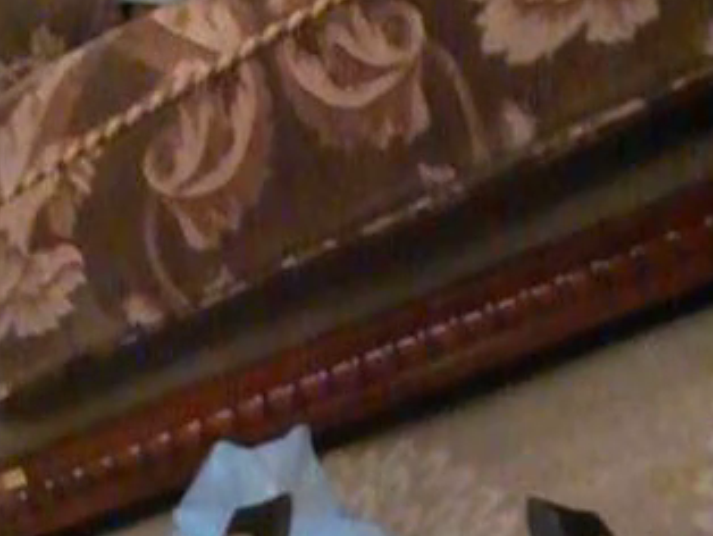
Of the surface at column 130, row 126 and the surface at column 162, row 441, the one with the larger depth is the surface at column 162, row 441.
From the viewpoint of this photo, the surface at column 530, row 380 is 93 centimetres away.
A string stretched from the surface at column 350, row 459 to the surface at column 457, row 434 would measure 14 centimetres.
